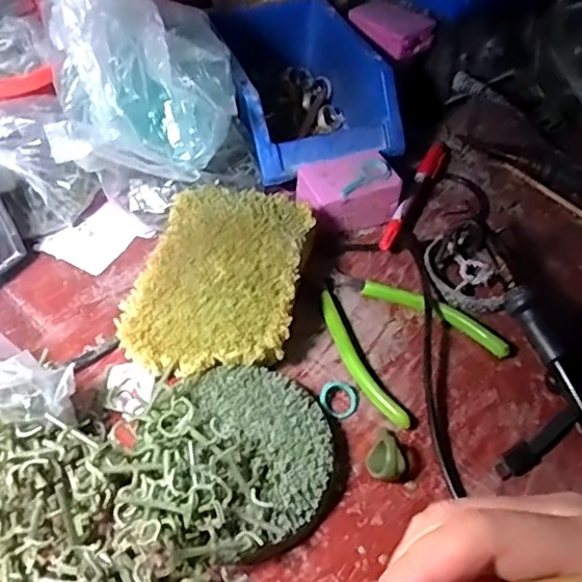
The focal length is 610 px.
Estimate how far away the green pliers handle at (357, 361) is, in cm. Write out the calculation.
Edge pixels: (321, 296), (407, 429)
Actual size ~ 9.9 cm
Size in the image = sqrt((407 - 321)**2 + (429 - 296)**2) = 158 px
Distance from the camera = focal length * actual size / size in the image = 610 * 9.9 / 158 = 38.2 cm
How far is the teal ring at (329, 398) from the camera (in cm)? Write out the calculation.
Edge pixels: (318, 400), (359, 400)
Actual size ~ 2.4 cm
Size in the image = 359 - 318 = 41 px
Distance from the camera = focal length * actual size / size in the image = 610 * 2.4 / 41 = 35.7 cm
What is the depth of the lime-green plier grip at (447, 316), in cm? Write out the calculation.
Edge pixels: (365, 281), (510, 349)
Actual size ~ 10.8 cm
Size in the image = sqrt((510 - 365)**2 + (349 - 281)**2) = 160 px
Distance from the camera = focal length * actual size / size in the image = 610 * 10.8 / 160 = 41.2 cm
